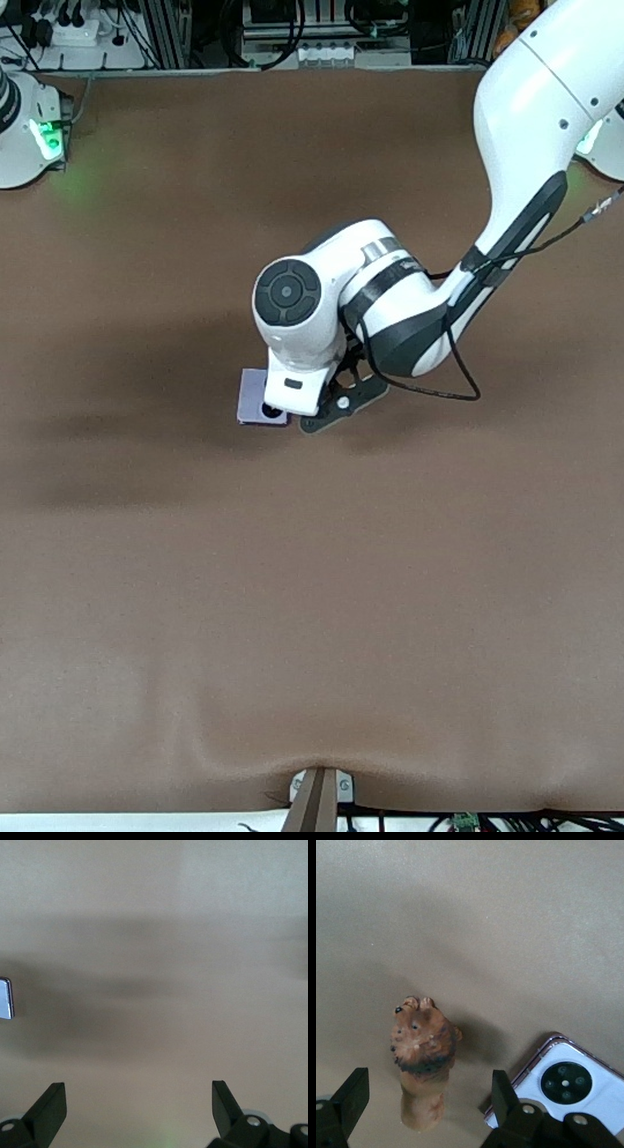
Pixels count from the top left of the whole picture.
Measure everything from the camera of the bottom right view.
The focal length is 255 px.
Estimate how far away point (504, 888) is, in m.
0.157
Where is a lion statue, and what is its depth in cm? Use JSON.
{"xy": [423, 1057], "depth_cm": 11.3}
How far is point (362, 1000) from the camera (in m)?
0.192
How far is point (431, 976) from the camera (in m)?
0.178
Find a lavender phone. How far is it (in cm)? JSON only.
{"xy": [575, 1092], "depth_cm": 16.3}
